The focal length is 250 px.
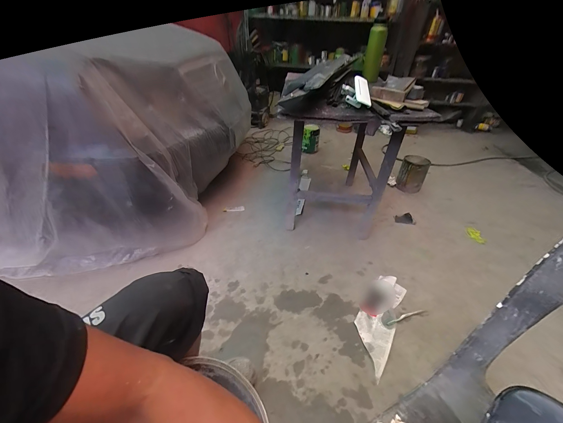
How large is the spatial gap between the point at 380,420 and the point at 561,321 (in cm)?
108.9

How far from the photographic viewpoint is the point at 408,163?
171.2 centimetres

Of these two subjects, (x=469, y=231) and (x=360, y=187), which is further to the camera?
(x=360, y=187)

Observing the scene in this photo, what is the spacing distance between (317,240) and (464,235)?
2.716 ft

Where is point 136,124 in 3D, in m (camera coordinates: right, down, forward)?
(-0.515, -0.308, 0.879)

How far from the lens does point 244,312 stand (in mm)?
921

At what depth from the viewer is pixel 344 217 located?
4.612ft

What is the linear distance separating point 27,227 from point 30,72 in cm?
63.9

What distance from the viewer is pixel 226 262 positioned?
1.106 meters

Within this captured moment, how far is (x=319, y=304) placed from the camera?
37.81 inches

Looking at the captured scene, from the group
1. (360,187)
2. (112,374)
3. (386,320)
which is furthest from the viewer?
(360,187)

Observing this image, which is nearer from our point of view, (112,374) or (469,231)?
(112,374)

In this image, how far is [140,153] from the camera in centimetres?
91.1

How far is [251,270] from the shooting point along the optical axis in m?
1.095

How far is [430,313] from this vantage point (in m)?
0.966

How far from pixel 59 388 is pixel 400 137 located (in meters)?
1.162

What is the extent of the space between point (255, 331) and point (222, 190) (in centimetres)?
93.2

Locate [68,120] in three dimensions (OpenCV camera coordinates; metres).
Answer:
(-0.711, -0.305, 0.829)

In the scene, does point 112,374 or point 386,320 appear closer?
point 112,374

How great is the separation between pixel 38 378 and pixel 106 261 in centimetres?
103.7

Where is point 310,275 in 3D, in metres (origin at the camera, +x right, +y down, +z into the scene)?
(0.124, 0.277, 1.069)

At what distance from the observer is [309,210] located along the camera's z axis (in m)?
1.445

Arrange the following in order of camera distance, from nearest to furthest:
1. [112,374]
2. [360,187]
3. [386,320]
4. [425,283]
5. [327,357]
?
[112,374] < [327,357] < [386,320] < [425,283] < [360,187]
